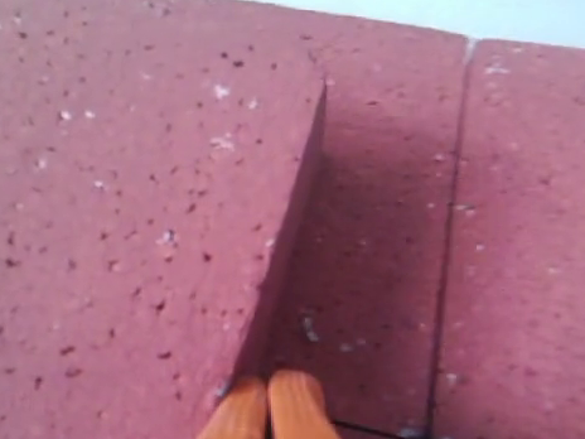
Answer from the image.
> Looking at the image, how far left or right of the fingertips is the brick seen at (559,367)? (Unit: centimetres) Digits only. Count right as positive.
7.1
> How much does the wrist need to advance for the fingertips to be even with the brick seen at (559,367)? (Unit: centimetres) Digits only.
3.1
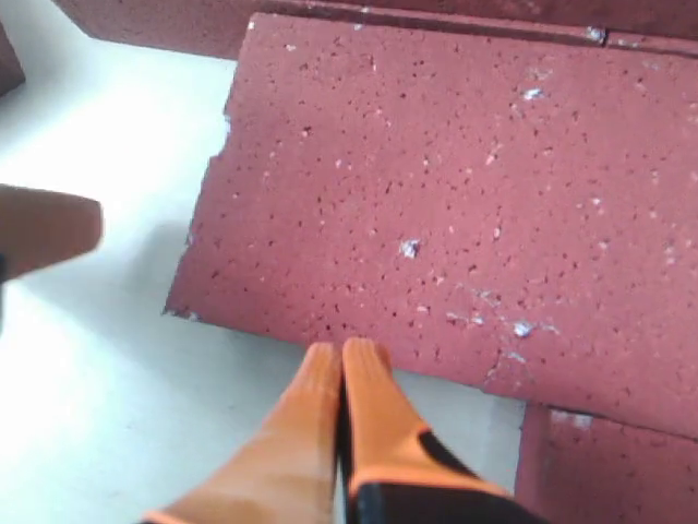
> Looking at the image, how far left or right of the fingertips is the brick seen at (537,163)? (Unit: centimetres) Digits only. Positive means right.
6.4
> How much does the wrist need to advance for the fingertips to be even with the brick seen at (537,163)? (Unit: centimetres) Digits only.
7.3
